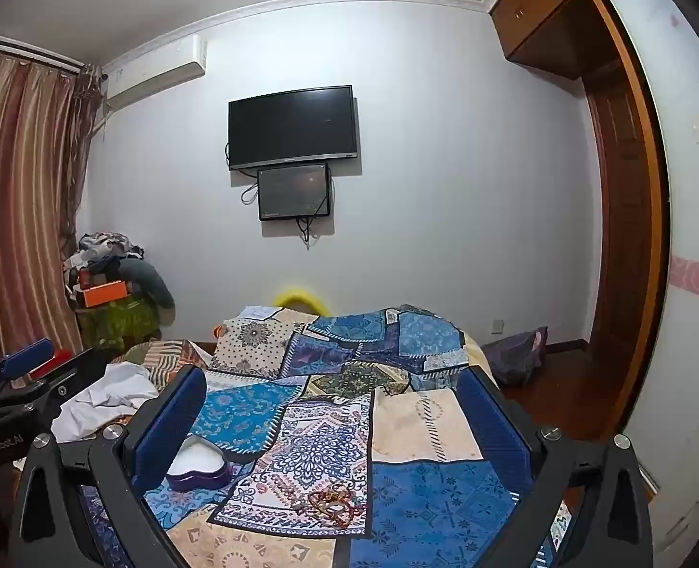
What depth would a depth sensor at the camera report for point (162, 74)? 1.31 m
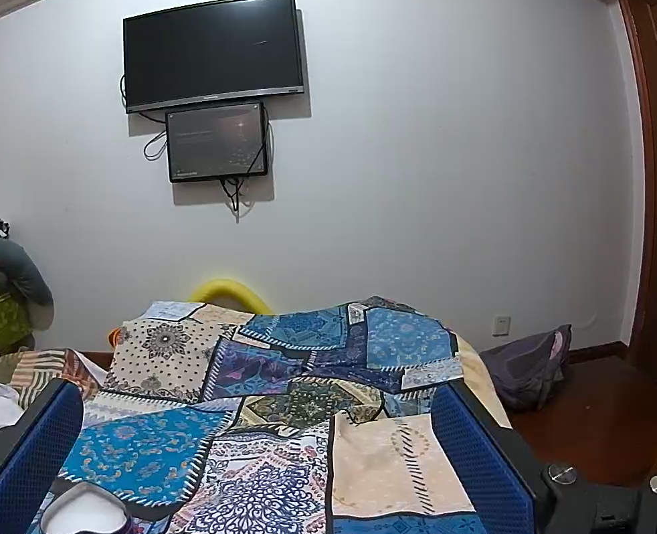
What depth would a depth sensor at the camera report for point (75, 129)? 1.51 m
